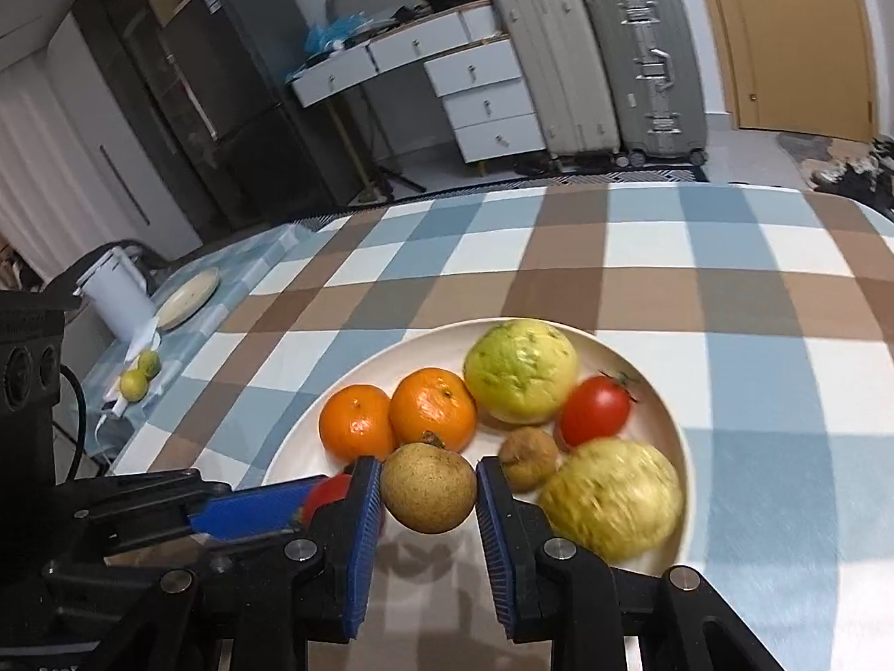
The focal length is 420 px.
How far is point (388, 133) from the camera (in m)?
2.082
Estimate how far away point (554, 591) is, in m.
0.063
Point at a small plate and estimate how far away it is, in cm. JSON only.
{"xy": [189, 300], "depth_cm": 79.7}
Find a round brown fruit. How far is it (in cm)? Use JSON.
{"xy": [427, 490], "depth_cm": 11.2}
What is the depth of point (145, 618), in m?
0.049
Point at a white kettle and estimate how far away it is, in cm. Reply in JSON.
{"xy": [114, 292], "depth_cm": 84.8}
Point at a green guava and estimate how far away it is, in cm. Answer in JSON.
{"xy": [520, 370], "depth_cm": 17.8}
